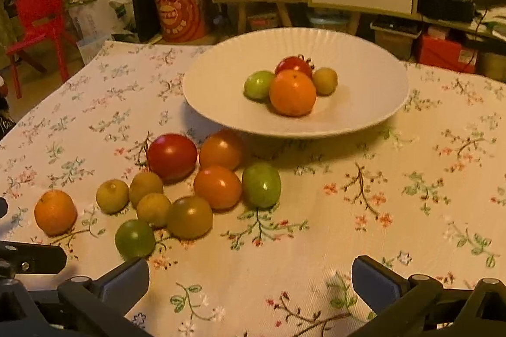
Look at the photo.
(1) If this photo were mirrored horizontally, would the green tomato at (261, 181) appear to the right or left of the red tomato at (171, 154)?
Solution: left
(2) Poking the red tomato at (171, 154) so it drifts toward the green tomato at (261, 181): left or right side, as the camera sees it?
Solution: left
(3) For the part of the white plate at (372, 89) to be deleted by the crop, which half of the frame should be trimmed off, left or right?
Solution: right
